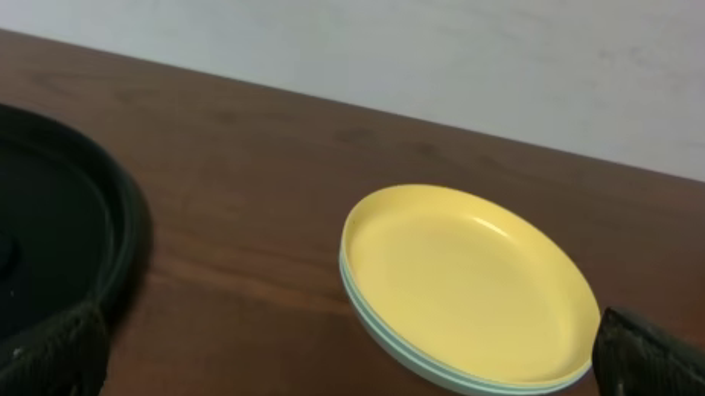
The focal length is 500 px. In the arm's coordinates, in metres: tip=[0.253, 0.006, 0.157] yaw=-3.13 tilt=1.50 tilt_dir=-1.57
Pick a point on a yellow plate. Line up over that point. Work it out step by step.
Yellow plate: at (468, 282)
Spot straight below the gripper: below the picture
Error right in the picture ~ 0.114 m
Error up in the picture ~ 0.212 m
Picture right, in the arm's axes = (cos(yaw), sin(yaw)) = (cos(-3.13), sin(-3.13)) = (-1.000, -0.012)
Picture up, in the arm's axes = (-sin(yaw), cos(yaw)) = (0.012, -1.000)
Move = error right * picture right + error up * picture up = 0.114 * (-1.000, -0.012) + 0.212 * (0.012, -1.000) = (-0.111, -0.213) m
New position = tip + move = (0.253, 0.006) + (-0.111, -0.213) = (0.142, -0.207) m
Length of the move = sqrt((-0.111)**2 + (-0.213)**2) = 0.240 m
Already lined up (within 0.02 m)? 0.240 >= 0.02, so no
